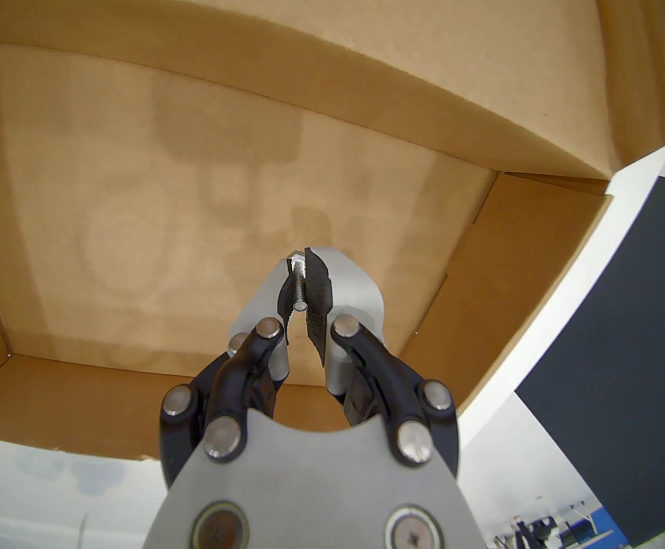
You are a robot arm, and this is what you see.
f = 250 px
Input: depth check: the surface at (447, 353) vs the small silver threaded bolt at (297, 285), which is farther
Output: It would be the surface at (447, 353).
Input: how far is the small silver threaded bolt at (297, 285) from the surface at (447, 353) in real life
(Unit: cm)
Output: Just about 11.7 cm.
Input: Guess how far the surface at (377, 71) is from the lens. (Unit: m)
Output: Its depth is about 0.069 m.
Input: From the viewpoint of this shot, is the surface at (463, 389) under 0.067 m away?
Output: no
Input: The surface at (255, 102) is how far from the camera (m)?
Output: Its depth is about 0.117 m.
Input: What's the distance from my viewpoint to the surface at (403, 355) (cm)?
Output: About 22.1 cm.
